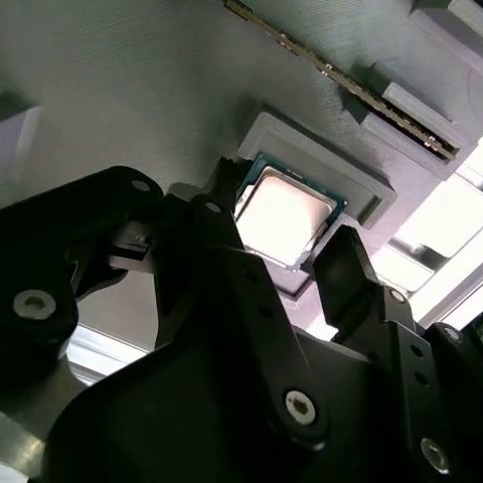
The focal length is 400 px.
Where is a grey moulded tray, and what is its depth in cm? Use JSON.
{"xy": [276, 136], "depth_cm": 13.4}
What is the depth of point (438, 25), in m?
0.122
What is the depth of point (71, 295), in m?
0.071
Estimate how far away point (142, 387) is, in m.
0.062
